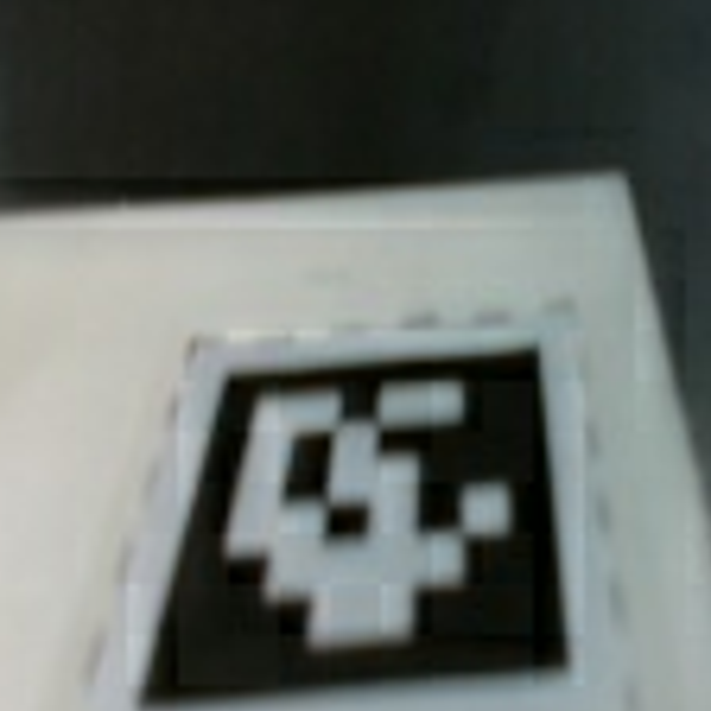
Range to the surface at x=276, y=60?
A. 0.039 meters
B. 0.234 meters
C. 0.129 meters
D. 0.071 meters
C.
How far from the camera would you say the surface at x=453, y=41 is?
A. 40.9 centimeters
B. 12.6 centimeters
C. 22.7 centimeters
B.
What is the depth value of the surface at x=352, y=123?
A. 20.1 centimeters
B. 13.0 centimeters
B.
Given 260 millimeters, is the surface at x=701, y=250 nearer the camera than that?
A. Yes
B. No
A.
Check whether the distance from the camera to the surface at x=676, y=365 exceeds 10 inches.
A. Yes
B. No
B.
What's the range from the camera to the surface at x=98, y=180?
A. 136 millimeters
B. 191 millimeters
A.
